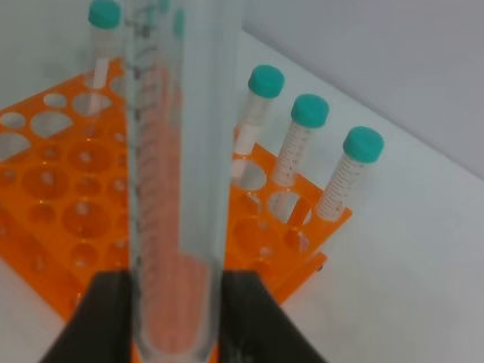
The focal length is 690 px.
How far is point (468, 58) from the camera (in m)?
0.553
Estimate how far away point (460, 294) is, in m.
0.491
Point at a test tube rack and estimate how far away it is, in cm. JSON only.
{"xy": [41, 196], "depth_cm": 41.1}
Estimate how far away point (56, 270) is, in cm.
40.9
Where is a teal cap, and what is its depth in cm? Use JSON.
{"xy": [364, 142], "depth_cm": 40.4}
